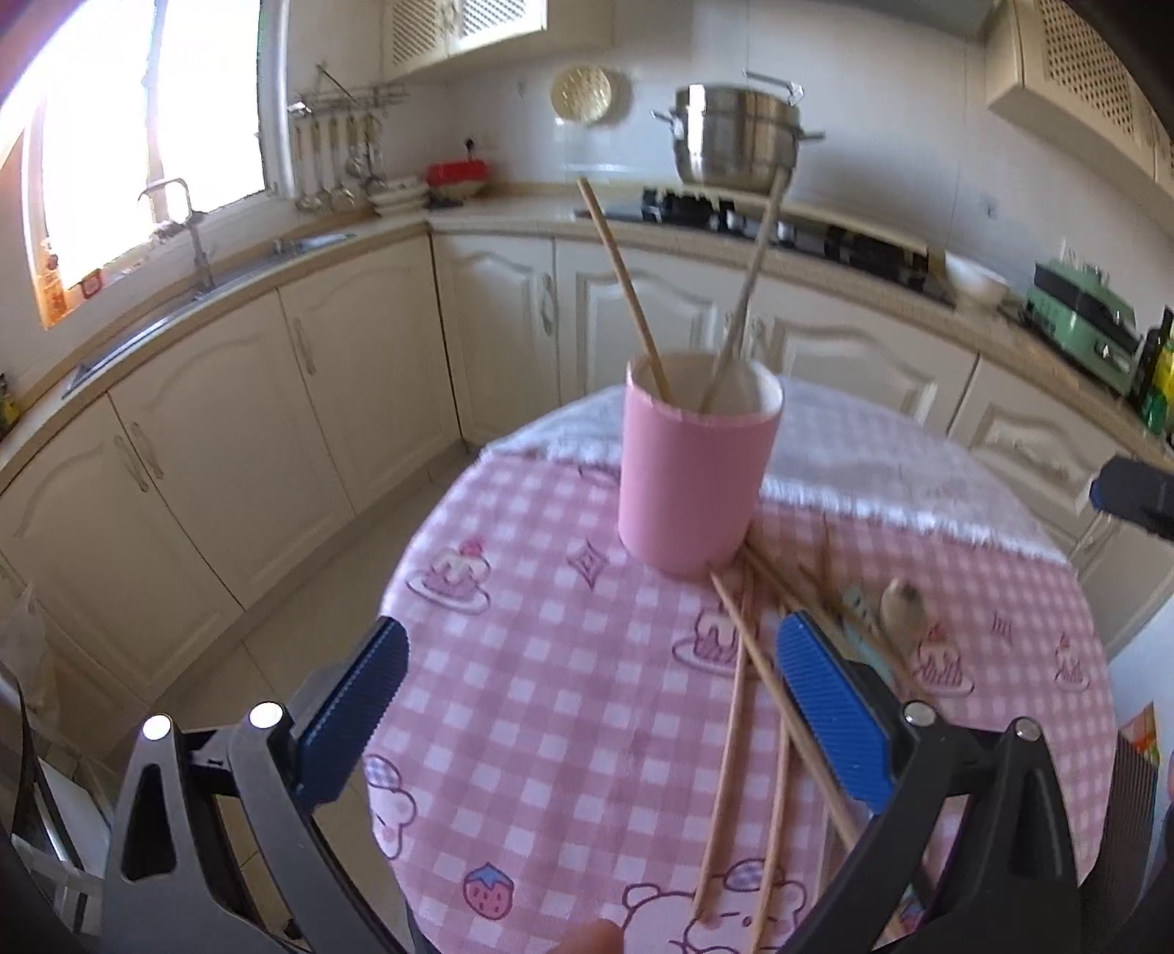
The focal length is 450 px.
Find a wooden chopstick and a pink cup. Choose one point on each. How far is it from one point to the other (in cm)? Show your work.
Wooden chopstick: at (637, 316), depth ≈ 23.2 cm
Pink cup: at (690, 478), depth ≈ 21.3 cm
Offset across the image ≈ 9.2 cm
Depth offset = 23.2 − 21.3 = 1.9 cm
Straight-line distance = √(offset across the image² + depth offset²) = √(9.2² + 1.9²) = 9.4 cm
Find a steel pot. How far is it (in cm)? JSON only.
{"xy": [731, 133], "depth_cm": 66.1}
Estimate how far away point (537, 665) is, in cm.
21.7
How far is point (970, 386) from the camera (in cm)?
51.9
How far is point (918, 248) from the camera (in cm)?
53.9
